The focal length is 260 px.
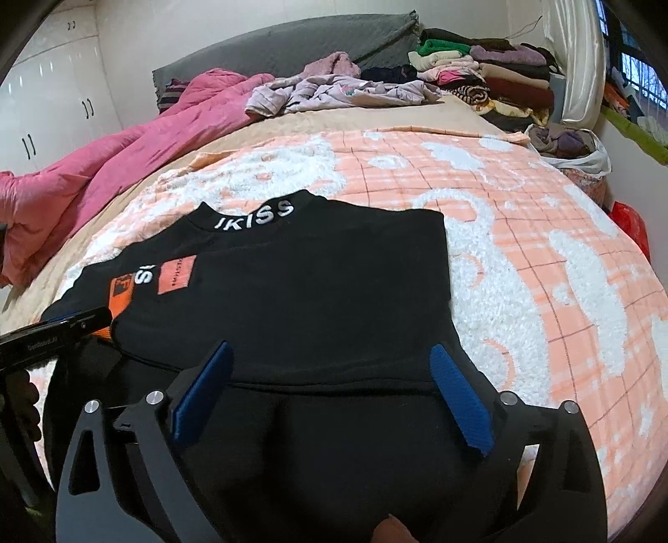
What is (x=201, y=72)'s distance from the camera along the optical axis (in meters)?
1.28

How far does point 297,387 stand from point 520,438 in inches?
4.82

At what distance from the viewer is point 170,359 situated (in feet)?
0.51

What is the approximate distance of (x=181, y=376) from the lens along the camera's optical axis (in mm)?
80

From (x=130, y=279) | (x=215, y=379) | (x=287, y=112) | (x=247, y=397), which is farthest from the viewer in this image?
(x=287, y=112)

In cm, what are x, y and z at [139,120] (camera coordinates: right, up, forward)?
(-187.4, 150.6, 161.8)

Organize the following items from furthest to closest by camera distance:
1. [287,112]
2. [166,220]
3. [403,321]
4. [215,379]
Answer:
[287,112]
[166,220]
[403,321]
[215,379]

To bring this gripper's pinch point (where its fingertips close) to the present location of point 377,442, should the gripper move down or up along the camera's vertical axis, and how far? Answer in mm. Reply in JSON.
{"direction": "down", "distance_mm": 53}

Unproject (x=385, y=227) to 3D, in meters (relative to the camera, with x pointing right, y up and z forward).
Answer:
(0.049, 0.042, 0.225)

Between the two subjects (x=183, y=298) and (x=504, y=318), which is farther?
(x=183, y=298)

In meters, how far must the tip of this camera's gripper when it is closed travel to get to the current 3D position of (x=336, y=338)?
0.03

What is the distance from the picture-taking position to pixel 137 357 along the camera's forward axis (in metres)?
0.16

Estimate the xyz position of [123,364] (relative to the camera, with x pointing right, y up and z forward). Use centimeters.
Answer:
(-17.9, -7.7, 15.6)

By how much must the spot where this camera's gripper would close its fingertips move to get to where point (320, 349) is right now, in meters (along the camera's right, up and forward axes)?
(-0.009, -0.011, 0.028)

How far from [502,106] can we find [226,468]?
5.693ft

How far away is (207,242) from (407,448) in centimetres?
25.9

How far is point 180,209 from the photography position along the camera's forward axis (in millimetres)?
313

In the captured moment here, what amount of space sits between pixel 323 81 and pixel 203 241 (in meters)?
0.92

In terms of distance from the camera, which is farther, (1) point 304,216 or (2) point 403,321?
(1) point 304,216

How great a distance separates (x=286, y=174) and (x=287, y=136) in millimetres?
253

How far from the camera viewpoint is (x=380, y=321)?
6.49 inches

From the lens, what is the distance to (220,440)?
4.66 inches

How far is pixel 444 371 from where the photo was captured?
0.09 meters

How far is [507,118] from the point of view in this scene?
1.00 meters

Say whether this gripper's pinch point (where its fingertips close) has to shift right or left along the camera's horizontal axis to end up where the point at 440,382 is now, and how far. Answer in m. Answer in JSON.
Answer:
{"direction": "right", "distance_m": 0.046}

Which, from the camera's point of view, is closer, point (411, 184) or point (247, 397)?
point (247, 397)

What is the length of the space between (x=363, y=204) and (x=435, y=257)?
0.387 feet
